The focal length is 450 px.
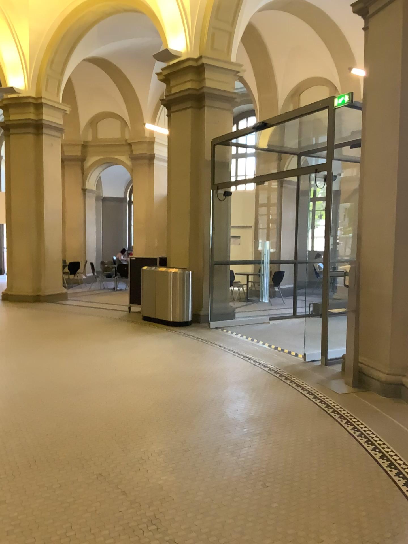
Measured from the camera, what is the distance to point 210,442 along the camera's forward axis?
3.41 m

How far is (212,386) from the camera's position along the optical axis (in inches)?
183

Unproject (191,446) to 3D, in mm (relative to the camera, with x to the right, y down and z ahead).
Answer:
(-87, 1325, 3332)

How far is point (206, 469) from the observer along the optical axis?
3.00 metres

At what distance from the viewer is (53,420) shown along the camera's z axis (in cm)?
375

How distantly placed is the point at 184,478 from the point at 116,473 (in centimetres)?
44

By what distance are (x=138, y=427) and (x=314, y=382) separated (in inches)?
81.7

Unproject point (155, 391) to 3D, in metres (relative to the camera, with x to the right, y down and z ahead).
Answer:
(-0.48, 1.24, 4.49)

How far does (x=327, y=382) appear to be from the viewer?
4836mm

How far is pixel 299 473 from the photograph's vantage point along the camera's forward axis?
117 inches

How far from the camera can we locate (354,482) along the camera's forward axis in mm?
2891

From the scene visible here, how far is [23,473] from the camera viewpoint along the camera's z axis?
293cm

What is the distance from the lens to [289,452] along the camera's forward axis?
10.7 feet

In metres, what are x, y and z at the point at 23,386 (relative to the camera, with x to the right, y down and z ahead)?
(-1.79, 1.20, 4.52)
